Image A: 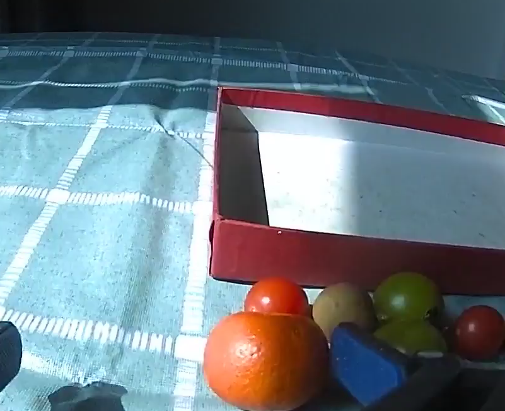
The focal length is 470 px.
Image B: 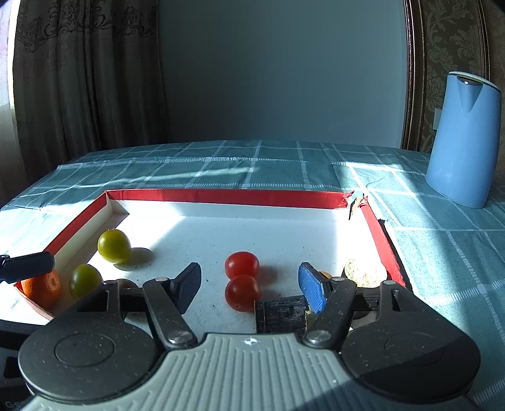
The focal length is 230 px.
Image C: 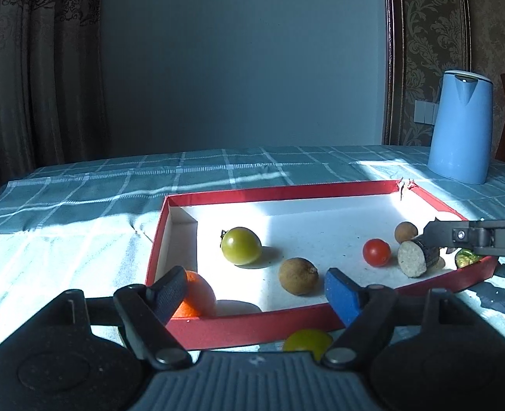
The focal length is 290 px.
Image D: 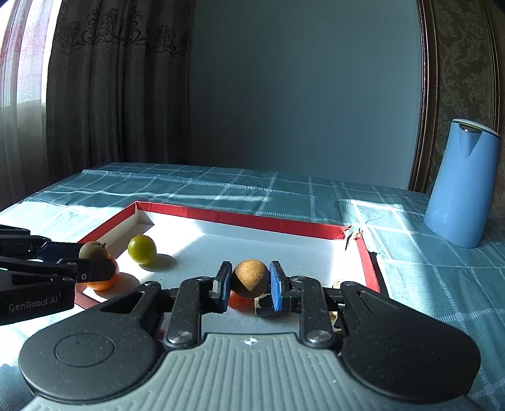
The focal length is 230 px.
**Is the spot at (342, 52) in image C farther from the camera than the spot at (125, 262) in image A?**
yep

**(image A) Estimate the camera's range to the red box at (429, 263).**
approximately 22.2 cm

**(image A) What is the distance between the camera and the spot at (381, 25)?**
approximately 113.9 cm

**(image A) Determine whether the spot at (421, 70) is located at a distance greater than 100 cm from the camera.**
nope

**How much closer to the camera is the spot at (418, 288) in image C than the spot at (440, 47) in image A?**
94.5 cm

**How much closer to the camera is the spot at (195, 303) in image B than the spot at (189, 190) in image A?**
11.9 cm

